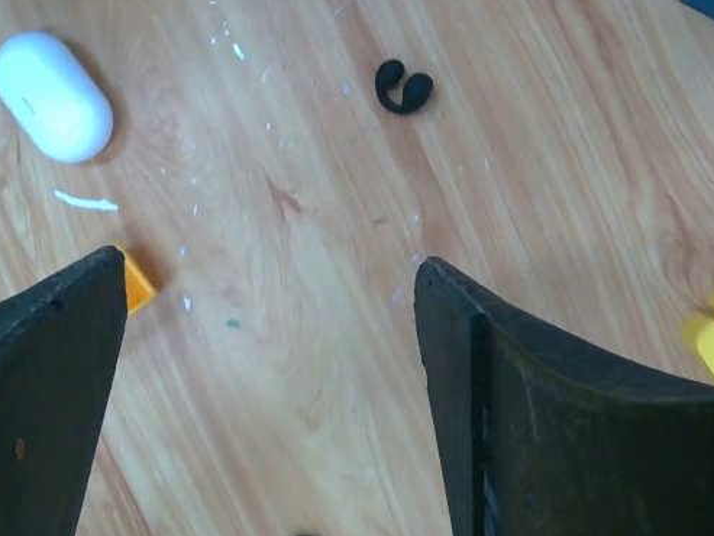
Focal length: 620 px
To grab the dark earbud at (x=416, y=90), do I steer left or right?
Confirmed: right.

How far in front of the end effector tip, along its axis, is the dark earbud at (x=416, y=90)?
The dark earbud at (x=416, y=90): 13.1 cm.

